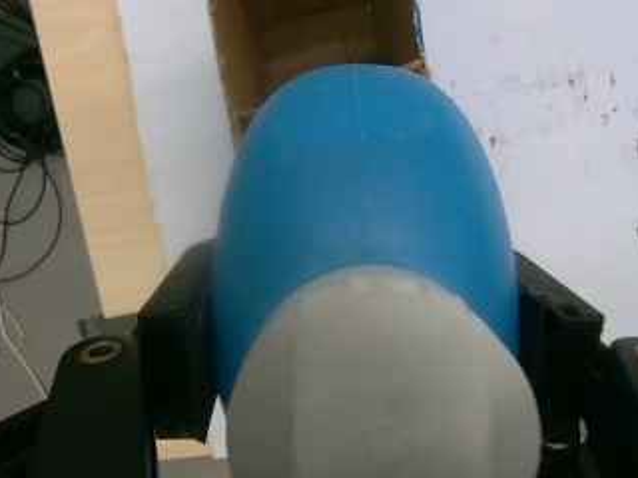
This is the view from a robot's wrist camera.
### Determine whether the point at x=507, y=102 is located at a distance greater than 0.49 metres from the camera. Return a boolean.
false

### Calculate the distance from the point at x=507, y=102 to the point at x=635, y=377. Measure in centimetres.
about 34.6 centimetres

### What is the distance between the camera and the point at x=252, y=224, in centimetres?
about 7.4 centimetres

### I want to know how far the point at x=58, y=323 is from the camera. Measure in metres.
about 1.158 metres

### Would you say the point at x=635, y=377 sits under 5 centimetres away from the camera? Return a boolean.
false

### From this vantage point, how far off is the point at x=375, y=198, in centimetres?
about 6.9 centimetres

